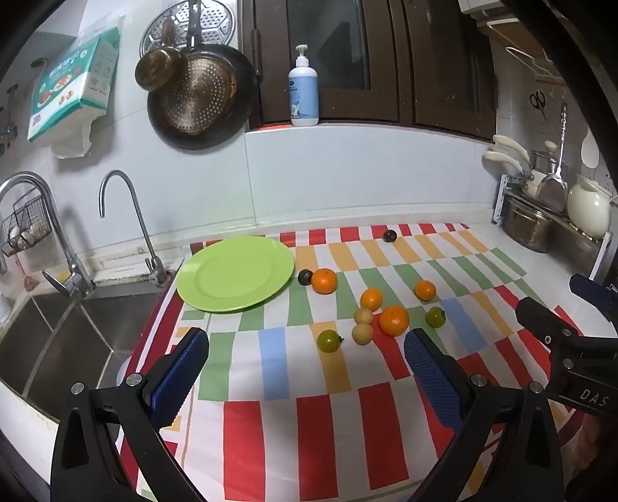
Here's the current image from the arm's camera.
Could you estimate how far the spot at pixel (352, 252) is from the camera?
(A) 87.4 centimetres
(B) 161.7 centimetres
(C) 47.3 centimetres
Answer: (C) 47.3 centimetres
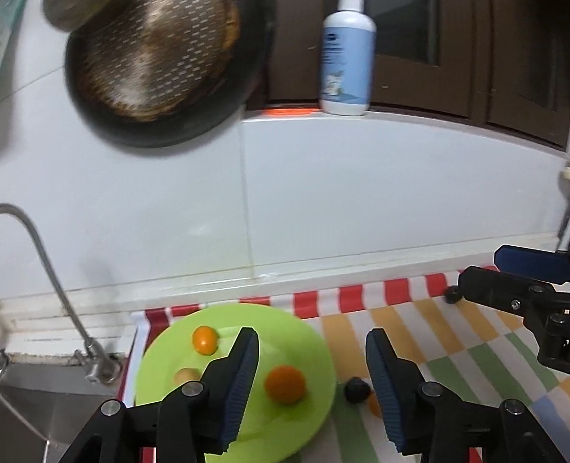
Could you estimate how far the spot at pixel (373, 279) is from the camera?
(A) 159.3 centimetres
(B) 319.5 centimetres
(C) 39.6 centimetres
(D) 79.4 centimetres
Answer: (C) 39.6 centimetres
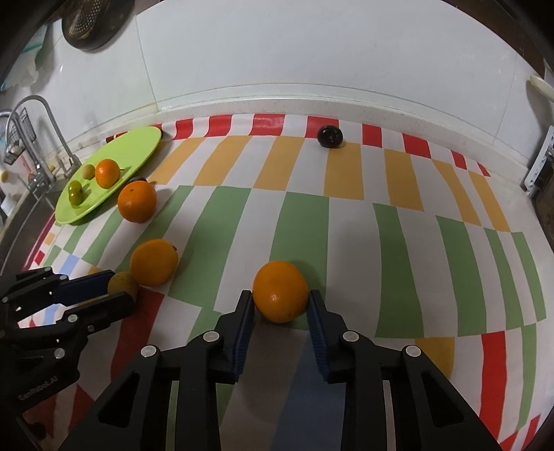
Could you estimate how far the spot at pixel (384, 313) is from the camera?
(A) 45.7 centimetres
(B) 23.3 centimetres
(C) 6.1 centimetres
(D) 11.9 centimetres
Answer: (D) 11.9 centimetres
